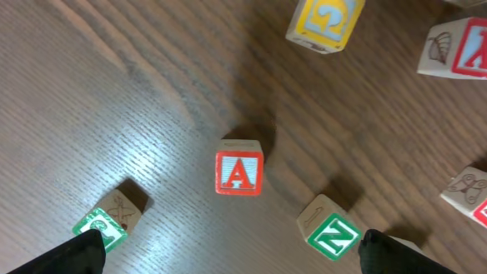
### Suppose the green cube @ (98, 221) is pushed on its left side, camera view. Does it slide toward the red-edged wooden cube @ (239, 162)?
Yes.

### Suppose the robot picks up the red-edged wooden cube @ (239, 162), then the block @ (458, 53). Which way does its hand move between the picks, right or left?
Right.

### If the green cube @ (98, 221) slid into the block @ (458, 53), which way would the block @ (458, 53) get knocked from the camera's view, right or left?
Right.

